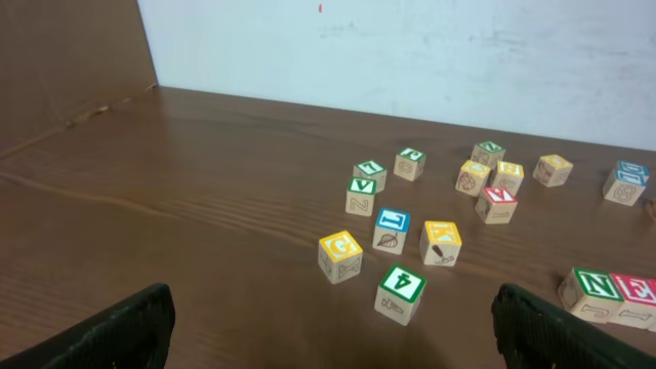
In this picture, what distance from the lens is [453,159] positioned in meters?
0.49

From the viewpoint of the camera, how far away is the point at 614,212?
39.7 cm

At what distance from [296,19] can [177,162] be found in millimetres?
311

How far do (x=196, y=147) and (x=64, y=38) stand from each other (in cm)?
26.7

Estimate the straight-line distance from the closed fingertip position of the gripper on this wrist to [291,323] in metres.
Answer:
0.19

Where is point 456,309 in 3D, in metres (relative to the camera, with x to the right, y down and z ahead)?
(0.107, 0.105, 0.281)

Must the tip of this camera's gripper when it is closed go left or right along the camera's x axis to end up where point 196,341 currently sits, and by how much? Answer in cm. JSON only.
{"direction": "left", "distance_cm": 10.0}

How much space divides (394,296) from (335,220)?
0.416ft

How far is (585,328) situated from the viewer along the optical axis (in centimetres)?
6.7

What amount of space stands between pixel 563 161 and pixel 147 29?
74.3cm

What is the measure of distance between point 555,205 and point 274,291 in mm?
350

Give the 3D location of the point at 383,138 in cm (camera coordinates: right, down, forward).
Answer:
(8.5, -7.3, 53.1)

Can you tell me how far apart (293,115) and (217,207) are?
271 millimetres

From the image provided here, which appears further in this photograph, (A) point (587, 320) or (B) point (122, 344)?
(A) point (587, 320)

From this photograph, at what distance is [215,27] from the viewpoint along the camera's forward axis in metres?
0.60

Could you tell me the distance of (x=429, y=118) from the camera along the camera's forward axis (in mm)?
595

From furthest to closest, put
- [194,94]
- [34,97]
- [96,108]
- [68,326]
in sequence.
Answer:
1. [194,94]
2. [96,108]
3. [34,97]
4. [68,326]

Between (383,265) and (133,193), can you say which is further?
(133,193)

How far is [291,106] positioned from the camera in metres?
0.63

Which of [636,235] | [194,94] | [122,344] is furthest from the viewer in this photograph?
[194,94]

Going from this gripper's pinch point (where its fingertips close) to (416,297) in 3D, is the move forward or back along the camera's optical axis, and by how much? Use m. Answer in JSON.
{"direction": "forward", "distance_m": 0.159}

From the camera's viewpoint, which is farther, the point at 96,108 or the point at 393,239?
the point at 96,108

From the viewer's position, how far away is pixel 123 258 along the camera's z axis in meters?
0.31

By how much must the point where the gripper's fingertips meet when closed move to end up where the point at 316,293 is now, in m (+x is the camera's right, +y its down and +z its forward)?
(-0.011, 0.061, 0.194)

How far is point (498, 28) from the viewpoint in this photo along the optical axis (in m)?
0.49

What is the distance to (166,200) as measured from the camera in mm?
385

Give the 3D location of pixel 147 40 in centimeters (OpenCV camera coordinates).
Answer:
(-36.2, -28.5, 65.2)
